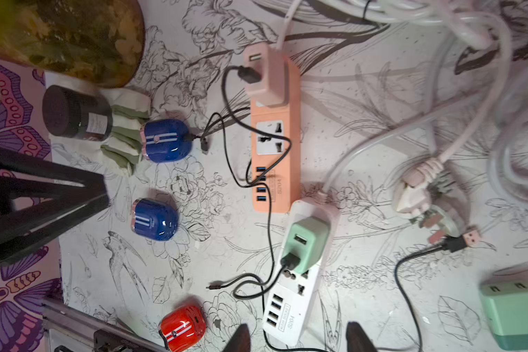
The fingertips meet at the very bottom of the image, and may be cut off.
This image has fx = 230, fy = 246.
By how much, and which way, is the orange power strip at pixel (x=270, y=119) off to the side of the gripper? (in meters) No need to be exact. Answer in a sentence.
Seen from the wrist camera, the orange power strip at pixel (x=270, y=119) is offset from the fingertips by 0.03 m to the left.
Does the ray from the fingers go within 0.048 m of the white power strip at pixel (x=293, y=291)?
Nope.
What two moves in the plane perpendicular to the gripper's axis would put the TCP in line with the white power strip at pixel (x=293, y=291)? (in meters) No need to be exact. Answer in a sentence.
In the end effector's frame, pointing the fingers straight at the white power strip at pixel (x=293, y=291) calls for a shift of 0.01 m to the left and 0.11 m down.
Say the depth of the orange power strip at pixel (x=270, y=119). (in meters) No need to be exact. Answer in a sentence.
The depth at the orange power strip at pixel (x=270, y=119) is 0.26 m.
